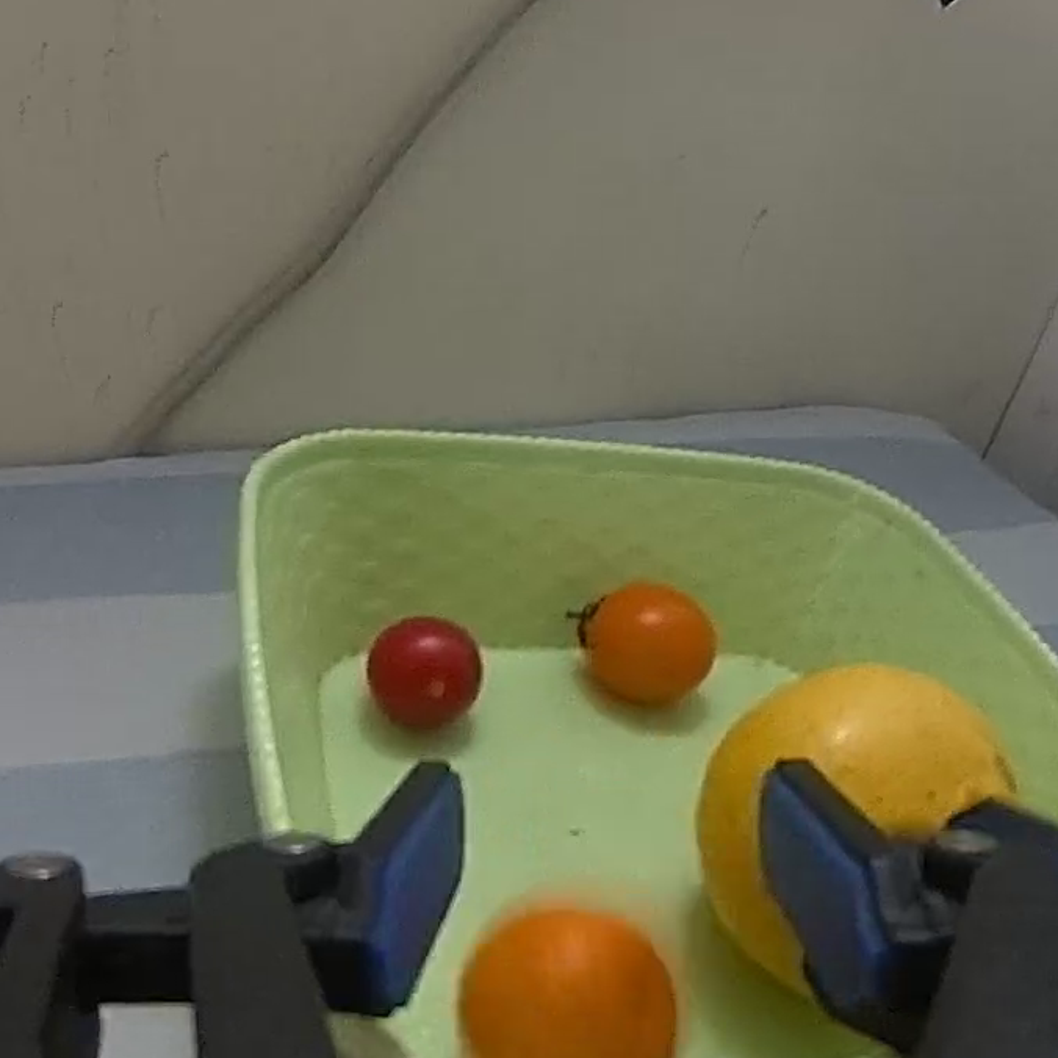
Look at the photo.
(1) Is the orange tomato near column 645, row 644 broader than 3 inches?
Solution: No.
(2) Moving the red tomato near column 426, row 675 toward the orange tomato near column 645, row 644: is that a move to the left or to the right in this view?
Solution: Right.
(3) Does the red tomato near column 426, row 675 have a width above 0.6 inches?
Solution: Yes.
